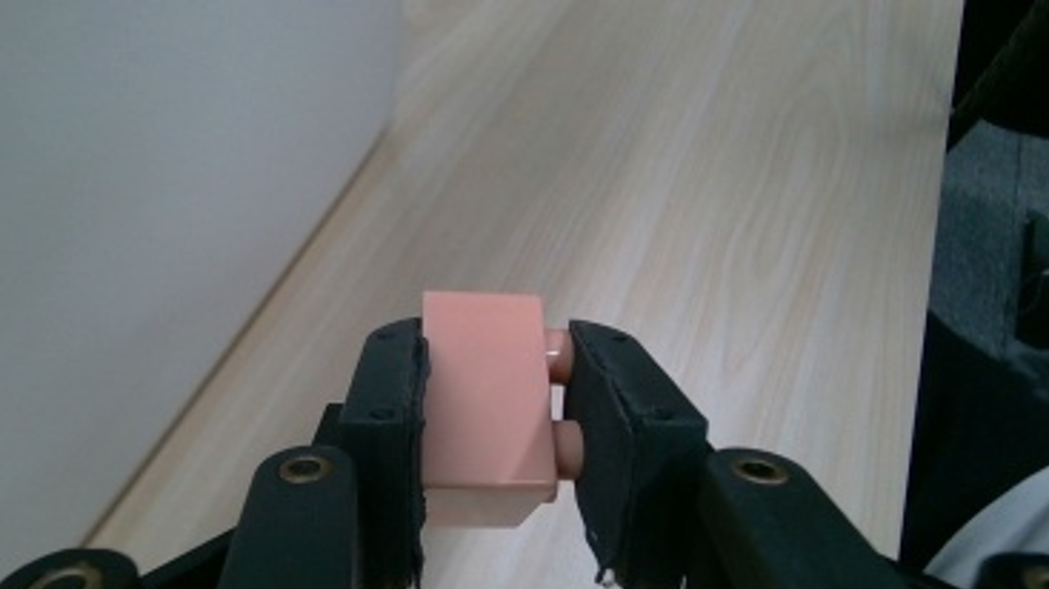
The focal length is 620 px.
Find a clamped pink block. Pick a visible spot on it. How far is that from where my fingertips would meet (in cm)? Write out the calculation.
Where the fingertips would meet: pixel (498, 384), depth ≈ 11.4 cm
Clamped pink block: pixel (498, 453), depth ≈ 9.3 cm
Forward = object depth - fingertip depth = 9.3 - 11.4 = -2.1 cm
Right of the fingertips ≈ -0.2 cm
Down from the fingertips ≈ 0.9 cm
Distance = √(forward² + right² + down²) = √((-2.1)² + (-0.2)² + 0.9²) = 2.3 cm
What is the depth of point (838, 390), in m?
0.218
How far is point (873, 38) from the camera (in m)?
0.324
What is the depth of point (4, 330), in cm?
9.8
